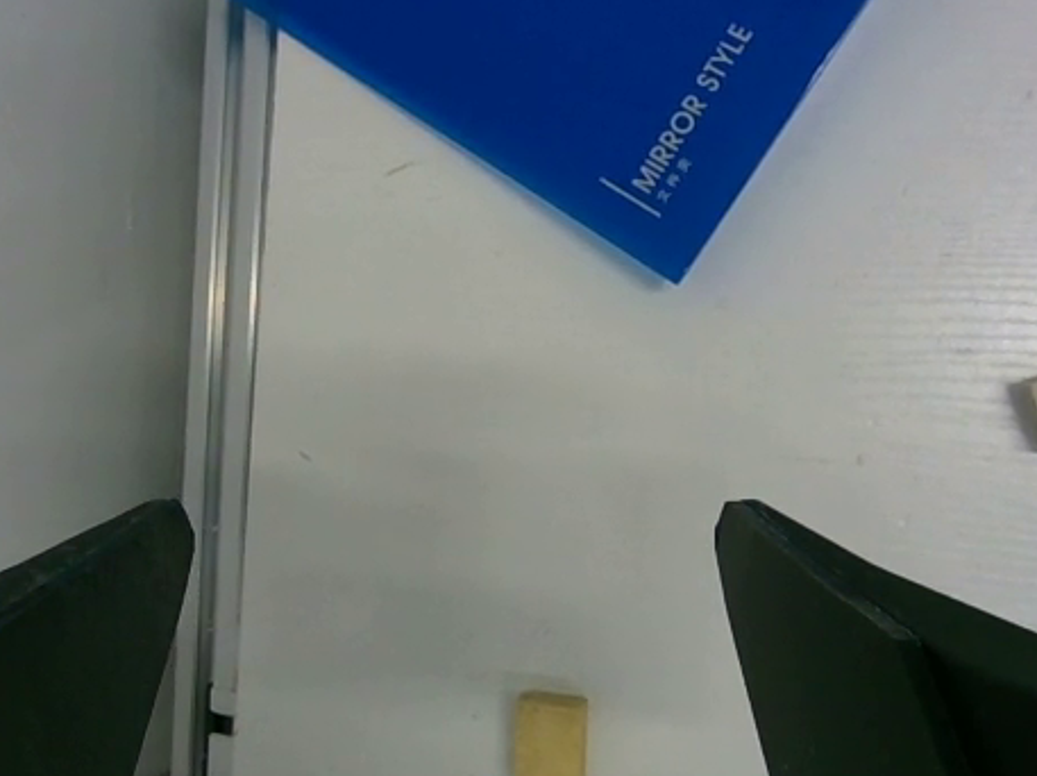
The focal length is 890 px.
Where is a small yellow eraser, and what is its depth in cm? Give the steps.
Location: (552, 722)
Edge pixels: (513, 749), (586, 749)
Apparent size = 586 - 513 = 73 px
Real size ≈ 2.3 cm
Distance = focal length × real size / apparent size = 890 × 2.3 / 73 = 28.0 cm
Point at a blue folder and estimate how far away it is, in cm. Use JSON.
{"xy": [611, 30], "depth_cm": 26.3}
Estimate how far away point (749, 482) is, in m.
0.267
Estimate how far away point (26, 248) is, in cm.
35.0
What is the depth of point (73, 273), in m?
0.372
